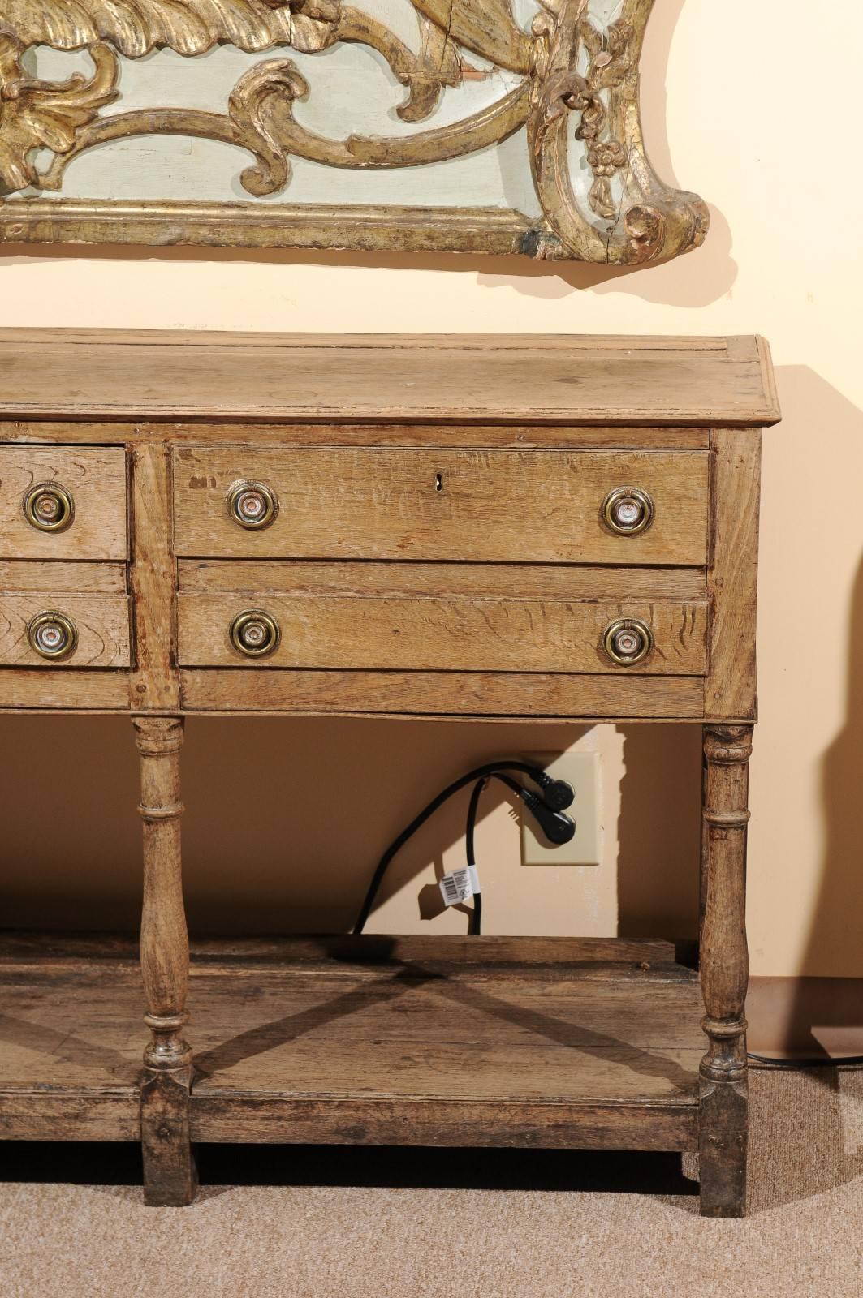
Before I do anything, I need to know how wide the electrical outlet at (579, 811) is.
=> about 8.1 centimeters
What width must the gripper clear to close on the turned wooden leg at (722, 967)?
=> about 3.8 centimeters
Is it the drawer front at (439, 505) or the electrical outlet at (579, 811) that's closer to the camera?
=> the drawer front
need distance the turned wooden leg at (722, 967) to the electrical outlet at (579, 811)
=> about 39.3 centimeters
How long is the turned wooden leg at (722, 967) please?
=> about 43.1 centimeters
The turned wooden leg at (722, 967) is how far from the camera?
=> about 188.6 centimeters
